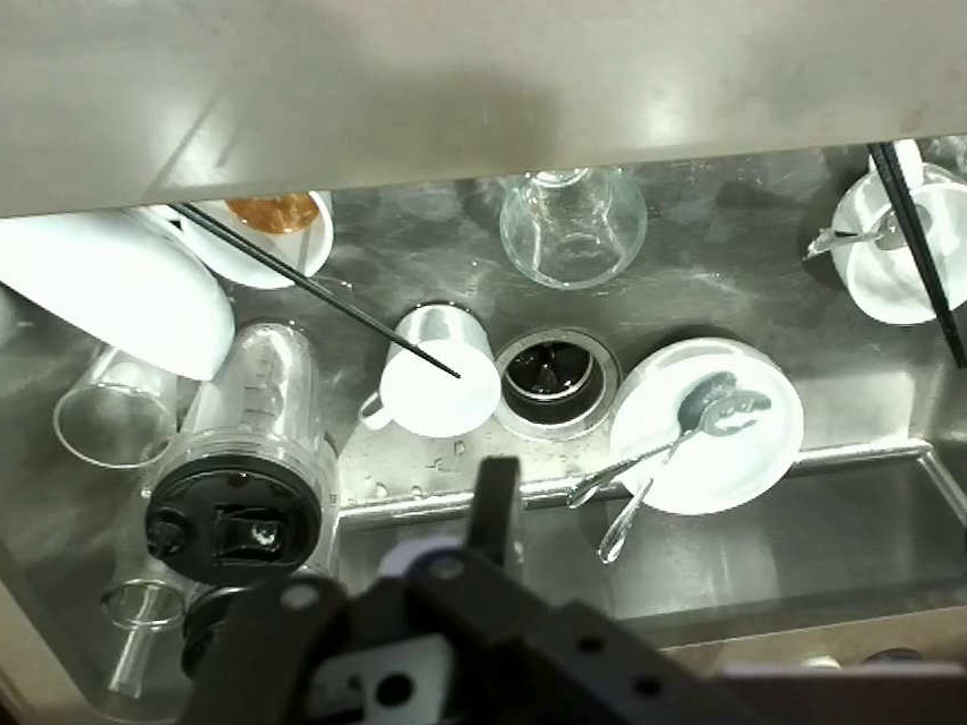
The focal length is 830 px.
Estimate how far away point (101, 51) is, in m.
0.344
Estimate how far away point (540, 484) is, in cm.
78.2
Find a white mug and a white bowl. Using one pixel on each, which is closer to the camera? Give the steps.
White mug: pixel (433, 403), depth ≈ 62.3 cm
White bowl: pixel (724, 468), depth ≈ 73.2 cm
Comparison: 62.3 < 73.2
Closer: white mug
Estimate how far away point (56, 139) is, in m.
0.362
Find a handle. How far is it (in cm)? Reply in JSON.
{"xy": [371, 411], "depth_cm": 64.7}
